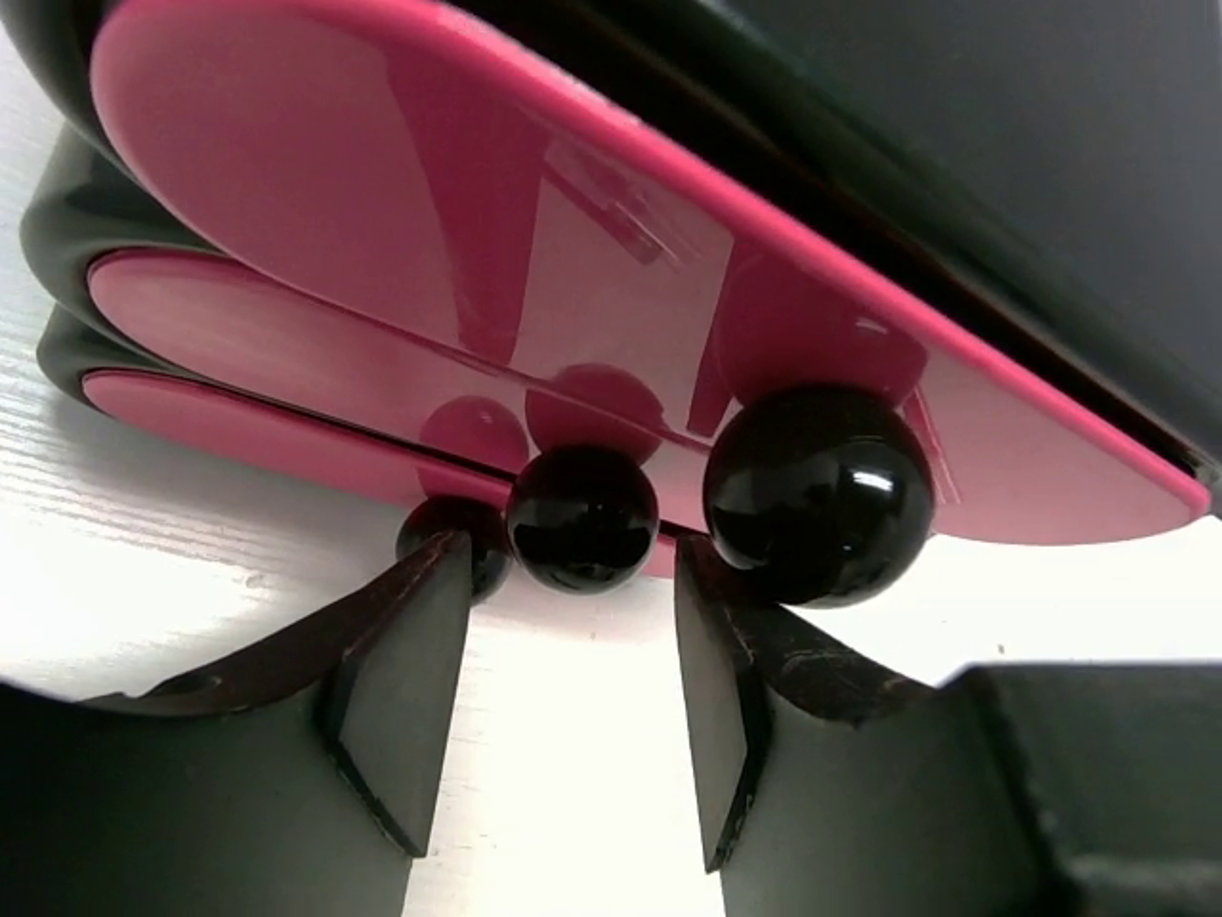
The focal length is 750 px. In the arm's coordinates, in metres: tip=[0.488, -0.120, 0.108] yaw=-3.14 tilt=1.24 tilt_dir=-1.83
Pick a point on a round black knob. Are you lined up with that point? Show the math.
Round black knob: at (816, 476)
Going straight down, the gripper lands at: (569, 550)
Error right in the image ≈ -0.011 m (measured in the arm's xy plane; from this camera angle, the point appears right of the landing spot)
Error up in the image ≈ 0.000 m
Image right, in the arm's axes = (cos(yaw), sin(yaw)) = (cos(-3.14), sin(-3.14)) = (-1.000, -0.002)
Image up, in the arm's axes = (-sin(yaw), cos(yaw)) = (0.002, -1.000)
Move = error right * image right + error up * image up = -0.011 * (-1.000, -0.002) + 0.000 * (0.002, -1.000) = (0.011, 0.000) m
Target = tip + move = (0.488, -0.120) + (0.011, 0.000) = (0.499, -0.120) m
Distance to move = sqrt(0.011^2 + 0.000^2) = 0.011 m
Lined up (within 0.02 m)? 0.011 < 0.02, so yes
